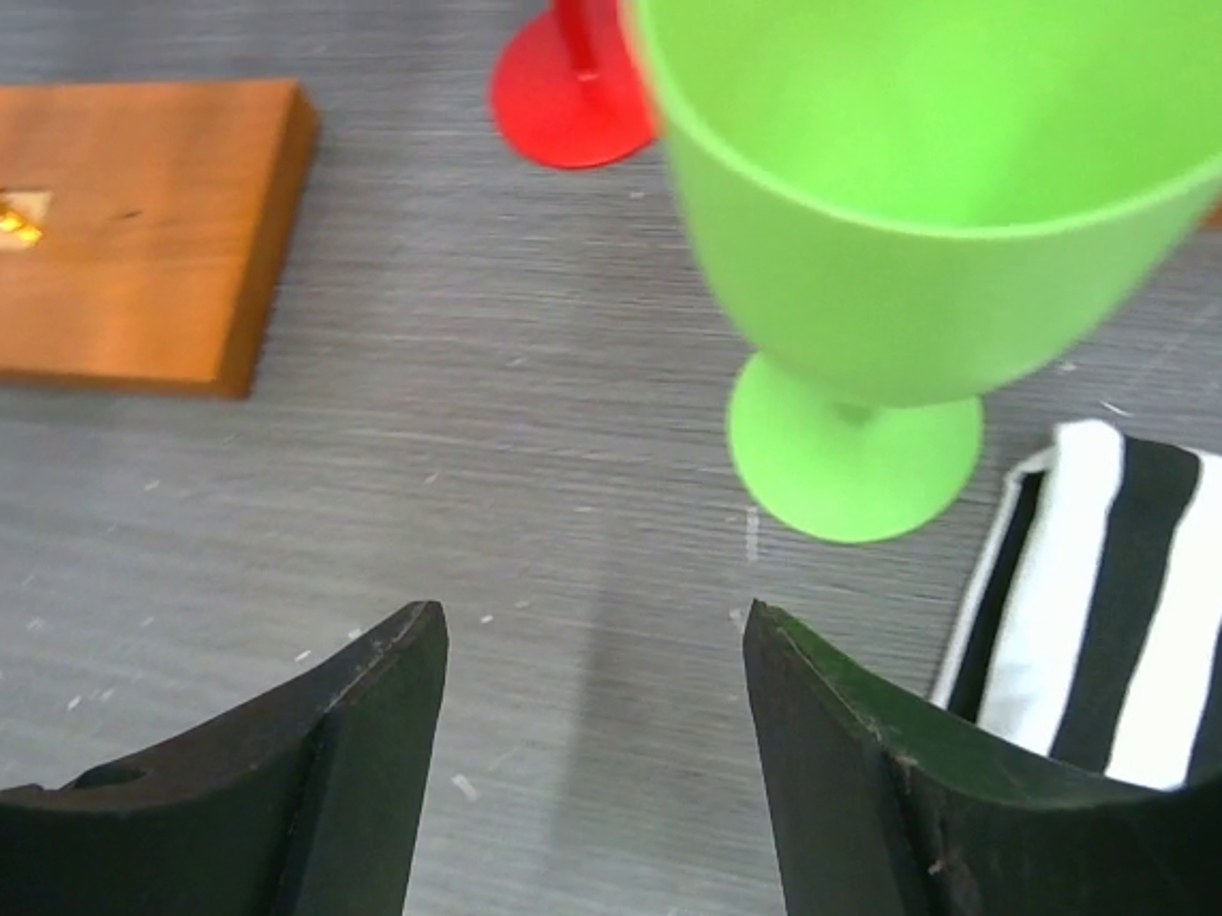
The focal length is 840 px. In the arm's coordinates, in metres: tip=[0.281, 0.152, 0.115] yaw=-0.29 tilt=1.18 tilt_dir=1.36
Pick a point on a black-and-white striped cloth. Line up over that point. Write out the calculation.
Black-and-white striped cloth: at (1126, 640)
Where the gripper would land: (670, 686)
Error right in the image: about 0.118 m
Error up in the image: about 0.006 m
Image right, in the arm's axes = (cos(yaw), sin(yaw)) = (cos(-0.29), sin(-0.29)) = (0.958, -0.286)
Image up, in the arm's axes = (-sin(yaw), cos(yaw)) = (0.286, 0.958)
Move = error right * image right + error up * image up = 0.118 * (0.958, -0.286) + 0.006 * (0.286, 0.958) = (0.115, -0.028) m
Goal = tip + move = (0.281, 0.152) + (0.115, -0.028) = (0.396, 0.124) m
Distance to move = sqrt(0.115^2 + (-0.028)^2) = 0.118 m
Lined up already (within 0.02 m)? 0.118 >= 0.02, so no
